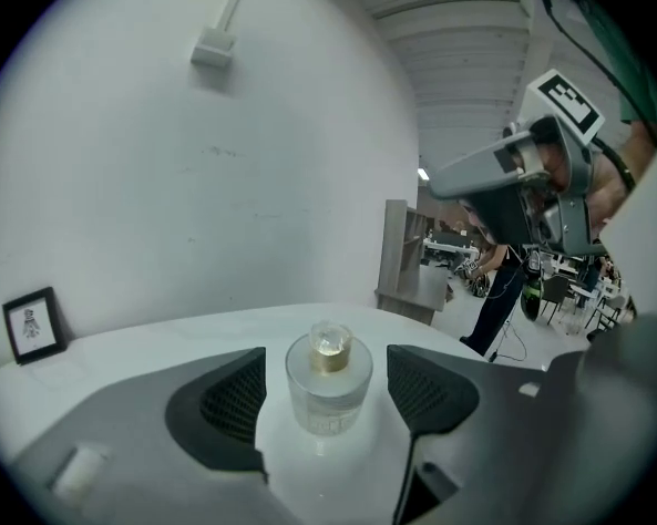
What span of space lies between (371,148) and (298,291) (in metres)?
0.812

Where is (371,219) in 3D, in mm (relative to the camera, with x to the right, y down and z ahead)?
(242, -241, 910)

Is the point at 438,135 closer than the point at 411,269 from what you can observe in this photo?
No

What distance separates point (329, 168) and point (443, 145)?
13.763 feet

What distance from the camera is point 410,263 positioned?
160.6 centimetres

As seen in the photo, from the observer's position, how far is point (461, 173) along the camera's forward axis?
110 millimetres

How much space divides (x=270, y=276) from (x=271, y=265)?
0.109 feet

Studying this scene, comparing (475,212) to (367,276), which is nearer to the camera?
(475,212)

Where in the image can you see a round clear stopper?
(330, 342)

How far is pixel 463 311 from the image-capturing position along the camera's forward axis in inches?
80.67

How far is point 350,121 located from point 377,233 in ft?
2.034

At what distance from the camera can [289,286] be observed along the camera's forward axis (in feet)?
1.754

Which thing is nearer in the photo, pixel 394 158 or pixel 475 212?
pixel 475 212

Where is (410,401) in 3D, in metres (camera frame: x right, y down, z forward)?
(0.039, 0.066, 0.060)

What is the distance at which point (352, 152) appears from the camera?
2.172ft

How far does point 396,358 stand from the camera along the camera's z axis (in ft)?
0.254

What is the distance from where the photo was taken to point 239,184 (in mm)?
353

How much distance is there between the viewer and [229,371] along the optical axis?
0.055 metres
